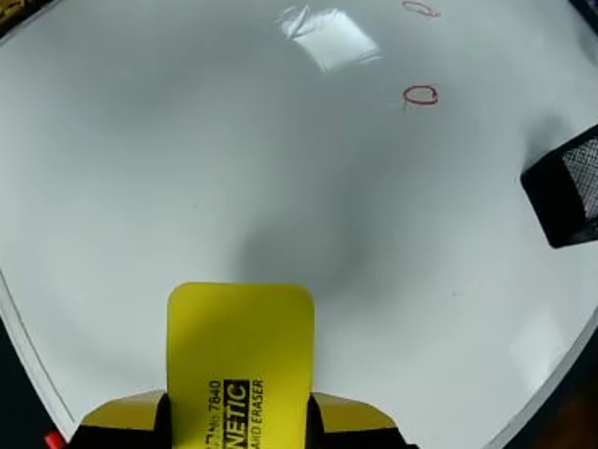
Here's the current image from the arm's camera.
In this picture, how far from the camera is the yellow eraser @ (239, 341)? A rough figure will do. 10cm
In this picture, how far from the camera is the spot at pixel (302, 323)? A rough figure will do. 10cm
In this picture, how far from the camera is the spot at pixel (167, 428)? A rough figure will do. 8cm
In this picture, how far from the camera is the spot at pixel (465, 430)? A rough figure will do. 20cm
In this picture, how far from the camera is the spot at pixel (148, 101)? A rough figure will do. 22cm
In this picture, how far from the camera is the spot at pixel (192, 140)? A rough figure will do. 22cm
